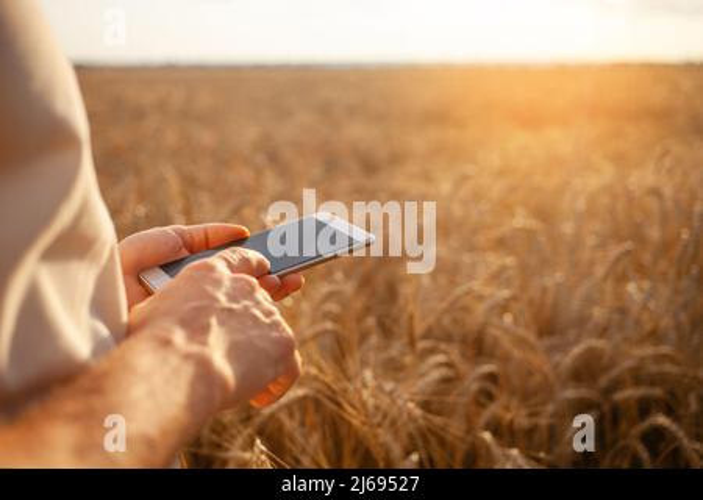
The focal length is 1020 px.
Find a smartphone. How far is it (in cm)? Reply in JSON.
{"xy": [280, 247], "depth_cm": 60.1}
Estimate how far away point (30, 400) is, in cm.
42.2
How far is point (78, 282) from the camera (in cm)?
43.3
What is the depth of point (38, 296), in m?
0.417
